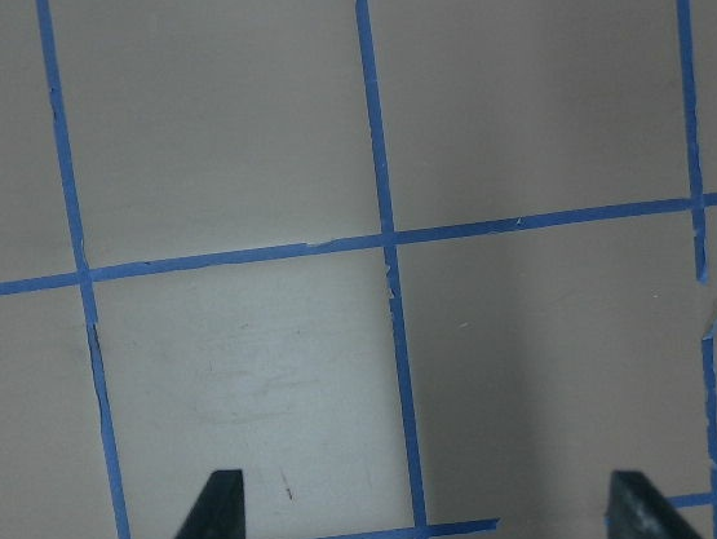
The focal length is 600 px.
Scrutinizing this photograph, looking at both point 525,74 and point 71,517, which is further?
point 71,517

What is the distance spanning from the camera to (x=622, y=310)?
0.467 metres

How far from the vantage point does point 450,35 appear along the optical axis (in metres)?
0.454

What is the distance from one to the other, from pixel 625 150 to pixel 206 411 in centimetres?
38.9

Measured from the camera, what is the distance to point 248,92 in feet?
1.515

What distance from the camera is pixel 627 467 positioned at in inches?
18.79

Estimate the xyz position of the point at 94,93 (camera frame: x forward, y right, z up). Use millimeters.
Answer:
(466, -202, 135)

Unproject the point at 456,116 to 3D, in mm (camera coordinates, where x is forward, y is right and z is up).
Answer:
(459, 76, 117)

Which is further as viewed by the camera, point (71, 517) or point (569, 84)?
point (71, 517)

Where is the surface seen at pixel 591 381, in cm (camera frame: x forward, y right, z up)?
(47.3, 18.5, -9.0)

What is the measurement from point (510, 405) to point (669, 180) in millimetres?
215

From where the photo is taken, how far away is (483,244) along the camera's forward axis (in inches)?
18.37

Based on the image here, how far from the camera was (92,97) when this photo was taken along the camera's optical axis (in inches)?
18.35

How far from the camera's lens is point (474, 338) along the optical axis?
47.3 centimetres

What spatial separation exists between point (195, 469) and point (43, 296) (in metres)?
0.183

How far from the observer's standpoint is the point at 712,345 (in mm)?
467

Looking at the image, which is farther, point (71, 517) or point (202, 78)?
point (71, 517)

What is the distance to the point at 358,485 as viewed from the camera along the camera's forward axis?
0.485 m

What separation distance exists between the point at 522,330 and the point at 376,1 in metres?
0.277

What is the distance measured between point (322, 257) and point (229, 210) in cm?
8.1

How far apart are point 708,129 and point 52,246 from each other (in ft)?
1.700
